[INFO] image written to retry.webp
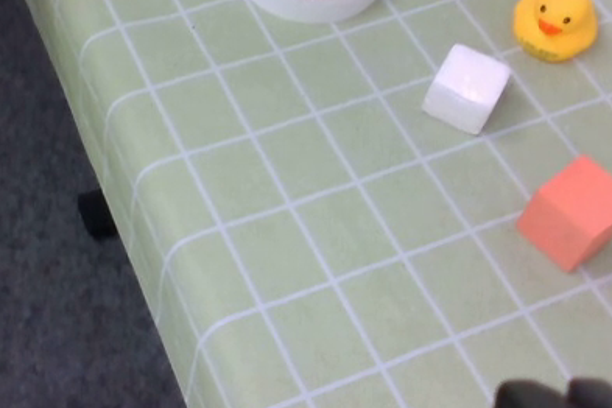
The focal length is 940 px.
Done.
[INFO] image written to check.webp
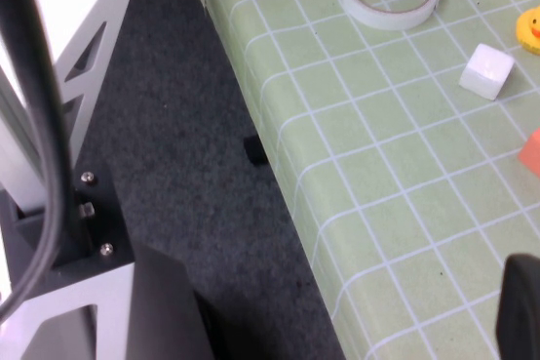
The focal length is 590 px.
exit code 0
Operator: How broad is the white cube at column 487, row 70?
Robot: About 3.4 centimeters across.
